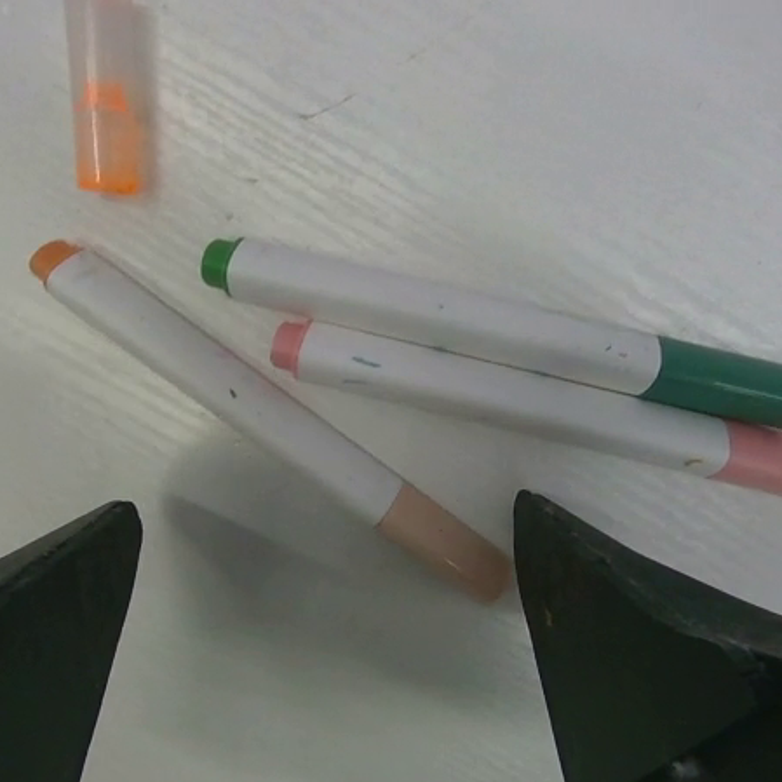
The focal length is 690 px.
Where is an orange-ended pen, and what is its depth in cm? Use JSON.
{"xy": [103, 30], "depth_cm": 14.0}
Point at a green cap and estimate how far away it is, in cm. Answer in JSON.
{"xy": [218, 253], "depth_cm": 13.7}
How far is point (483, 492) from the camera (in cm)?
14.7
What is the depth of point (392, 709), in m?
0.164
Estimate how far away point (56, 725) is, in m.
0.106
